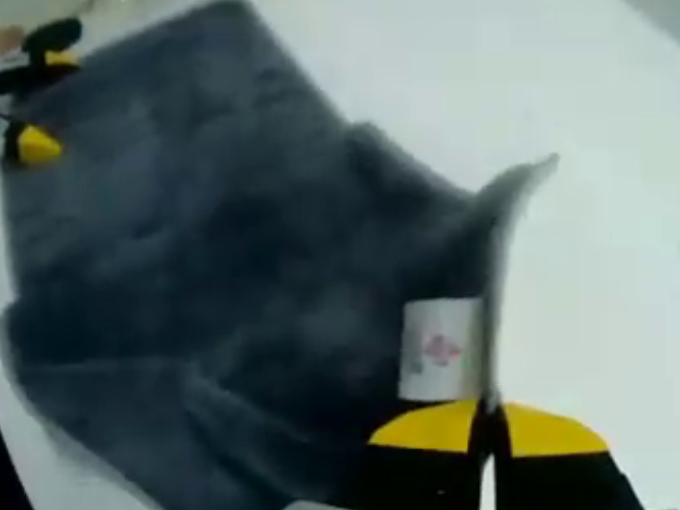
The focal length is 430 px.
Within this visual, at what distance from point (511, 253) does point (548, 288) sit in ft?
0.136

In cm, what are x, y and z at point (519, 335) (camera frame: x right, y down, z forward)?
(12.7, 6.1, 29.2)

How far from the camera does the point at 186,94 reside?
0.389 meters

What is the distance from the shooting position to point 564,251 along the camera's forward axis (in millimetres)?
332

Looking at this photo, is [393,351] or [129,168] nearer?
[393,351]

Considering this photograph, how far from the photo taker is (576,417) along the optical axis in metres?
0.260

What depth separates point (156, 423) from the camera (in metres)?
0.247

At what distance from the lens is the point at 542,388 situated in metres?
0.272

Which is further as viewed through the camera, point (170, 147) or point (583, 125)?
point (583, 125)

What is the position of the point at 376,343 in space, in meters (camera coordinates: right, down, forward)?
(0.023, 0.059, 0.284)

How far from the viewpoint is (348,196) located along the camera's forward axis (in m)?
0.341

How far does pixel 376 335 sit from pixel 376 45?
0.338 metres

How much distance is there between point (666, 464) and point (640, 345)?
0.106m

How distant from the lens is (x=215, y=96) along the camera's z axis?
389mm

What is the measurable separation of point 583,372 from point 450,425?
0.813 ft

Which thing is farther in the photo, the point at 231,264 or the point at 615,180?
the point at 615,180

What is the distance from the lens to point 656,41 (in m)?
0.594
